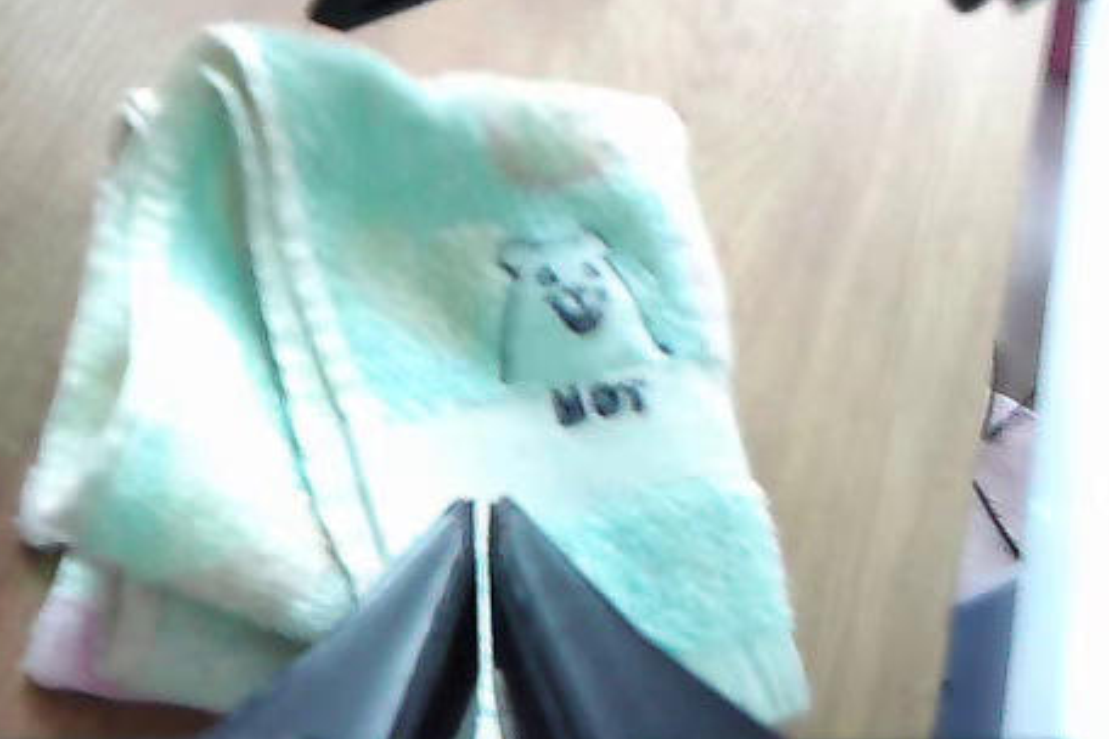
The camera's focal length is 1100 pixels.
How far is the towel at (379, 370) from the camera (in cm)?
20.1
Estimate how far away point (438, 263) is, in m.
0.202
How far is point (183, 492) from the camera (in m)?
0.163
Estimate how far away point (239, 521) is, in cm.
16.6
